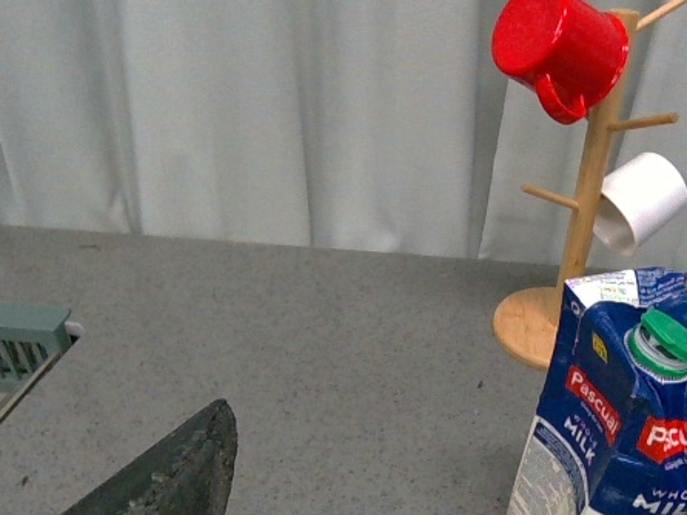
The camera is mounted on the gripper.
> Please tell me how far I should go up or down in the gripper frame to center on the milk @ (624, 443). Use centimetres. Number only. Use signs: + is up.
-12.0
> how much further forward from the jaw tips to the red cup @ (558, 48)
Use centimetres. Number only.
34.8
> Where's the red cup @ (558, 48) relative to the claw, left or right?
right
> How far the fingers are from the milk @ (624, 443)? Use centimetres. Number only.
19.2
